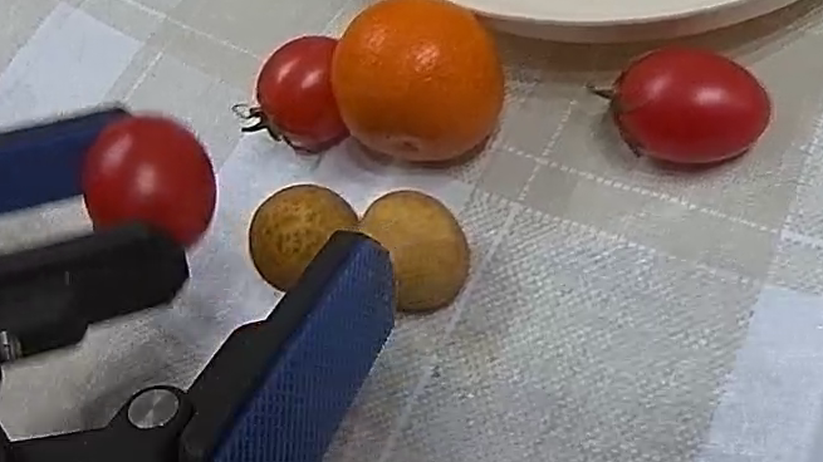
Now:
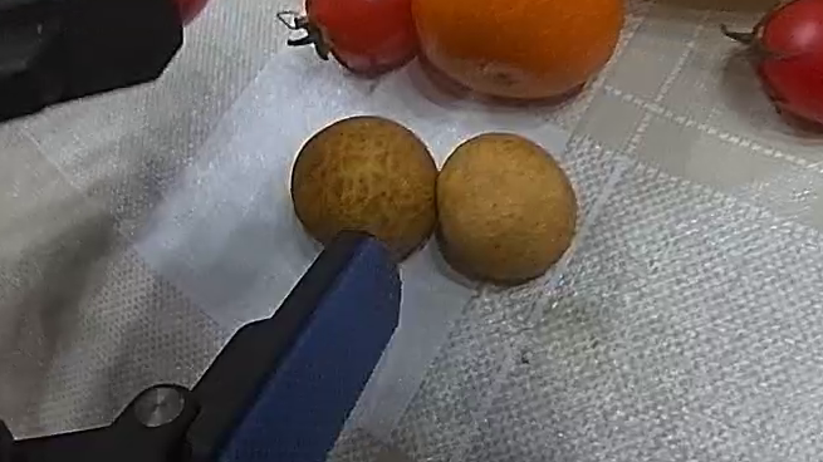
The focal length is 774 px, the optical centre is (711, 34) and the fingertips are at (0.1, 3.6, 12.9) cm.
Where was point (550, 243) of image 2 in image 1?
[444, 277]
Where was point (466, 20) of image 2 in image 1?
[367, 102]
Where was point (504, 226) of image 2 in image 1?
[402, 265]
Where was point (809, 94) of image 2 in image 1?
[663, 139]
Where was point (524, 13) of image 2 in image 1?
[410, 93]
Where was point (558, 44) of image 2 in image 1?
[442, 115]
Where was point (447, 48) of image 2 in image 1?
[361, 125]
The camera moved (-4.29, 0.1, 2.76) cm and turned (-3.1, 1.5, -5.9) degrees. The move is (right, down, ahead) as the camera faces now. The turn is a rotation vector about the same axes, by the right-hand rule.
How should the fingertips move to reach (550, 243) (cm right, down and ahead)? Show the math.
In image 1: (444, 277)
Lens distortion: too large to triangulate
Depth ≈ 14.8 cm
Right of the camera ≈ -3.2 cm
Down from the camera ≈ 4.2 cm
Offset = (right, down, depth) − fingertips = (-3.2, 4.2, 14.8) − (0.1, 3.6, 12.9) = (-3.3, 0.6, 1.9) cm
Between the fingers? no
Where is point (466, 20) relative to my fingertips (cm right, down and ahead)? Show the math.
In image 1: (367, 102)
Lens distortion: too large to triangulate
Depth ≈ 15.8 cm
Right of the camera ≈ -5.2 cm
Down from the camera ≈ -0.3 cm
Offset = (right, down, depth) − fingertips = (-5.2, -0.3, 15.8) − (0.1, 3.6, 12.9) = (-5.3, -3.9, 2.9) cm
Between the fingers? no
